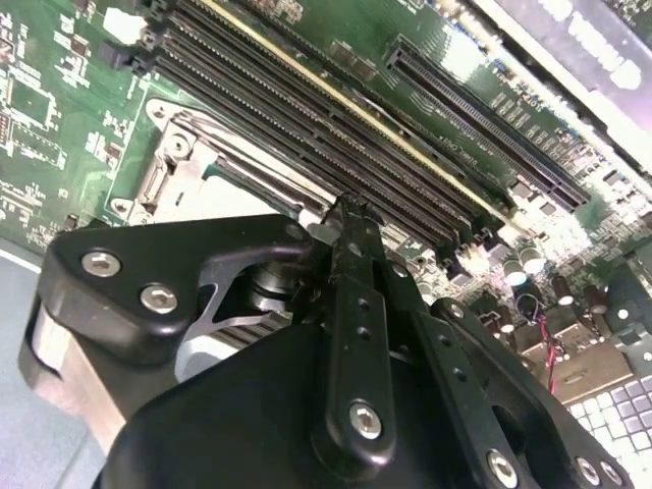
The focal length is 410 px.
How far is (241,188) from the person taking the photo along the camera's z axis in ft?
0.533

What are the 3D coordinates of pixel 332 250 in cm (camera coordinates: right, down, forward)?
(0.2, 0.2, 11.8)

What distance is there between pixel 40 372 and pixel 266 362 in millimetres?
43

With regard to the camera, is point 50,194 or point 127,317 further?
point 50,194

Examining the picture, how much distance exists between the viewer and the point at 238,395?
0.211 ft

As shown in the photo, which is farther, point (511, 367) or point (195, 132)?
point (195, 132)

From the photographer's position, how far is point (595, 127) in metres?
0.072

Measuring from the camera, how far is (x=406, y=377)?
0.085 m

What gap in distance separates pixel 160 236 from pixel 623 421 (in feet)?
0.606

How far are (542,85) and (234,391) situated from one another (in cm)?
7.1

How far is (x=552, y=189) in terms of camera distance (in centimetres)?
14.2

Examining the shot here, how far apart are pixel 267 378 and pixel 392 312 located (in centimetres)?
4.5

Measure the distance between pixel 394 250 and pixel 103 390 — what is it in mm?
138

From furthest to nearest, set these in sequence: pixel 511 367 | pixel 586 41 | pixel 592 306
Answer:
pixel 592 306, pixel 511 367, pixel 586 41

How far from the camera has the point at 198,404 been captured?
0.060 metres

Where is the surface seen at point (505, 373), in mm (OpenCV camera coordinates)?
(44, 32, 97)

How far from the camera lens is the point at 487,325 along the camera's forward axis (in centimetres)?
19.6

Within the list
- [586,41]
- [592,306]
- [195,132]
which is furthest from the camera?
[592,306]

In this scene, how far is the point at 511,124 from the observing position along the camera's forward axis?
0.140 meters

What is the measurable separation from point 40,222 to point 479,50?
209 millimetres

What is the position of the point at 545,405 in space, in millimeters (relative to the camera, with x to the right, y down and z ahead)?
(49, 36, 88)

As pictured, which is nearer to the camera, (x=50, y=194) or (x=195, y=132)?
(x=195, y=132)

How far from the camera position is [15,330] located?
0.618 feet
